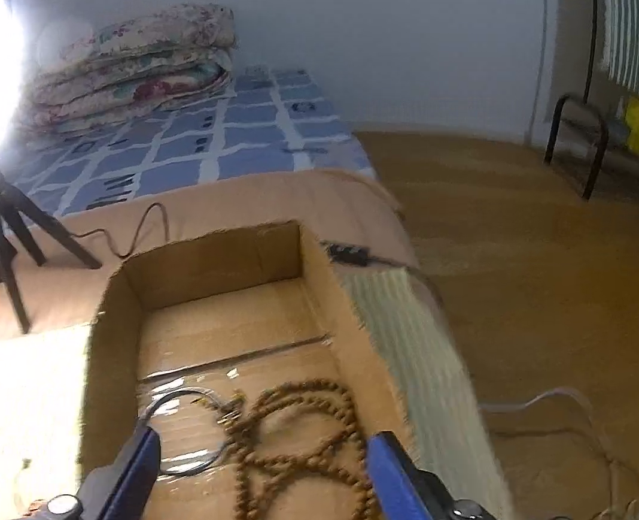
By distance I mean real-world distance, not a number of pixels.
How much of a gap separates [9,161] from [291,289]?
114.8 centimetres

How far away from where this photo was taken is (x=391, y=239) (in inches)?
16.22

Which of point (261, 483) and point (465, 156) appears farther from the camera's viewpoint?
point (465, 156)

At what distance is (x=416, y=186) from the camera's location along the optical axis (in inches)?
47.58

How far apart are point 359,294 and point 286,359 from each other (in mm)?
97

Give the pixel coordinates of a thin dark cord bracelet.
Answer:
(186, 433)

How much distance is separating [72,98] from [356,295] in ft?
3.467

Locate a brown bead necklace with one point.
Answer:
[304, 481]

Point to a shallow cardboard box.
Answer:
(113, 337)

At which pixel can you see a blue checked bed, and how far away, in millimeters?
(209, 139), 715 millimeters

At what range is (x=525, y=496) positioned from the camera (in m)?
0.443

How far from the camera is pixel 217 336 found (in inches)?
11.24

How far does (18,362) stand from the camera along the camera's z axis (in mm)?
267

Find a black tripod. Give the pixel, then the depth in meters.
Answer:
[3, 256], 0.287 meters

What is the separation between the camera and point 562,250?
97.5 centimetres

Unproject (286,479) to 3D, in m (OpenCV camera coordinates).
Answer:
(-0.017, 0.132, 0.194)

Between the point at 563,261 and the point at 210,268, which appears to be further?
the point at 563,261

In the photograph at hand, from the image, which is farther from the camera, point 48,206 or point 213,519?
point 48,206

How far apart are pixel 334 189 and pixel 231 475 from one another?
0.381 m

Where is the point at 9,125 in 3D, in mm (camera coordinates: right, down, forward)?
(-930, -499, 806)

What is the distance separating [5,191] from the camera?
0.280 m

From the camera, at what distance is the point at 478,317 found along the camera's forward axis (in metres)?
0.755
